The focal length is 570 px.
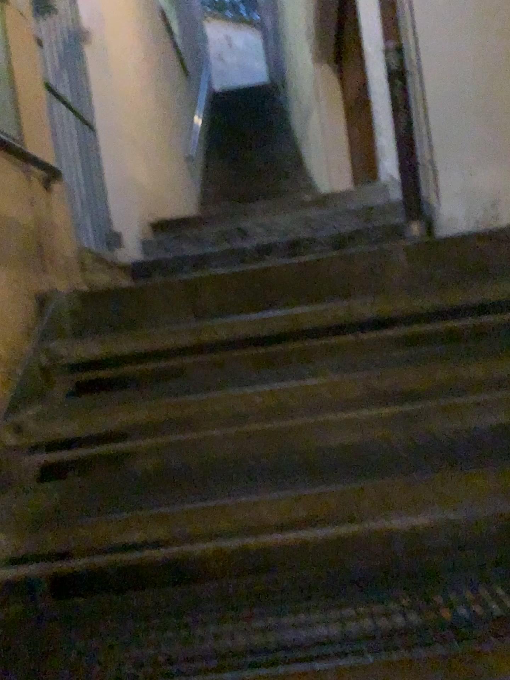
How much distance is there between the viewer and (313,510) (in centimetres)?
118

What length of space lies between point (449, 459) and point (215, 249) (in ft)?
7.95

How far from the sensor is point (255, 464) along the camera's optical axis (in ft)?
4.71

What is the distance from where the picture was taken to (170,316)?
2.01m

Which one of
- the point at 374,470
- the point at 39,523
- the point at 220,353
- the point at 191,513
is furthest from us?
the point at 220,353

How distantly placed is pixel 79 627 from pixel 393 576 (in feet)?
2.14

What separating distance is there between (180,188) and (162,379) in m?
3.20

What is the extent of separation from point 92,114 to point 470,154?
2227 millimetres

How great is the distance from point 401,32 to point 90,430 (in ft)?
9.89

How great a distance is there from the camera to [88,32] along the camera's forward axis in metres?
3.44

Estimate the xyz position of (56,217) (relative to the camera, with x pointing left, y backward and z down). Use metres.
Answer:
(0.75, -2.16, -0.44)

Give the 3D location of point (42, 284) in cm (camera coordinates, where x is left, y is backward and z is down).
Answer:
(75, -202, -17)

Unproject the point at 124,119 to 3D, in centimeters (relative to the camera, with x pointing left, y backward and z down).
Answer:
(90, -394, -148)

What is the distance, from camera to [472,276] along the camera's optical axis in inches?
77.3

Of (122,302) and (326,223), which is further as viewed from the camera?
(326,223)

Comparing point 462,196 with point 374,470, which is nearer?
point 374,470

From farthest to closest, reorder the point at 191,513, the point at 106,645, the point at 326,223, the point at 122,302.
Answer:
the point at 326,223 > the point at 122,302 > the point at 191,513 > the point at 106,645

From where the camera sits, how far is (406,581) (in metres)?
1.15

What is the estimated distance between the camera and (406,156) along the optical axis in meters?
3.55

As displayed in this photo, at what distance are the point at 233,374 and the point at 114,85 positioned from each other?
2.83 metres

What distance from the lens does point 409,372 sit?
1499mm

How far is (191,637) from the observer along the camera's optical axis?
1.04m

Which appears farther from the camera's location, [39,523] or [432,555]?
[432,555]
